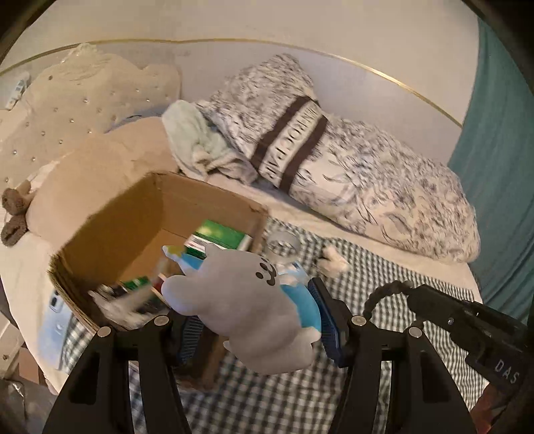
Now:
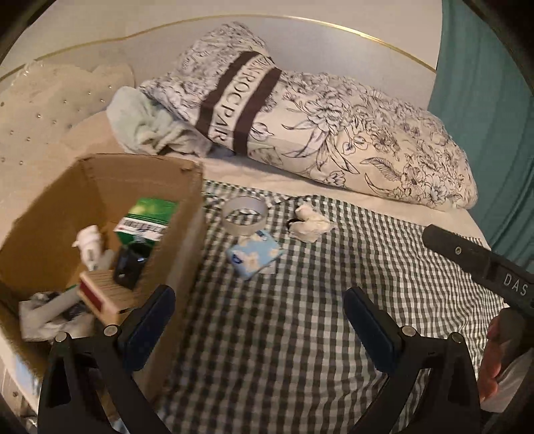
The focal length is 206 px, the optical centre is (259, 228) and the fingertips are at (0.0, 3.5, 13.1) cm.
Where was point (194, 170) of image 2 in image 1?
[262, 212]
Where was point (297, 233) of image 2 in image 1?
[322, 269]
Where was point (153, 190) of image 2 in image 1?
[217, 216]
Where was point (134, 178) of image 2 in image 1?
[202, 202]
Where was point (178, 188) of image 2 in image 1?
[243, 221]
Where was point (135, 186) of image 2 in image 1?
[200, 208]
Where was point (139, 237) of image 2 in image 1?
[209, 255]
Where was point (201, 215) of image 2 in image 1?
[259, 247]
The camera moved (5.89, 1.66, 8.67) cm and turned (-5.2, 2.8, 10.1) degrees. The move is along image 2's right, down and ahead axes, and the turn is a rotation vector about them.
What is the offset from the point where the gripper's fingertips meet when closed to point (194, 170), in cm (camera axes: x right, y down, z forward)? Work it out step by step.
Match in image 1: (262, 212)
Lens distortion: too large to triangulate
Estimated depth ≈ 23.0 cm
Right of the camera ≈ -7.8 cm
Down from the camera ≈ -7.0 cm
From the fingertips = (right, down, depth) - fingertips = (-7.8, -7.0, 23.0) - (0.0, 3.5, 13.1) = (-7.8, -10.5, 9.9) cm
Between the fingers? no
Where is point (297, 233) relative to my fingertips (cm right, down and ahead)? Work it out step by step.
Match in image 1: (322, 269)
Lens distortion: too large to triangulate
Estimated depth ≈ 33.7 cm
Right of the camera = (x - centre x) × depth / focal length = (297 - 259) × 33.7 / 206 = 6.2 cm
Down from the camera = (y - centre y) × depth / focal length = (233 - 228) × 33.7 / 206 = 0.8 cm
From the fingertips = (right, down, depth) - fingertips = (6.2, 0.8, 33.7) - (0.0, 3.5, 13.1) = (6.2, -2.7, 20.6) cm
Between the fingers? no
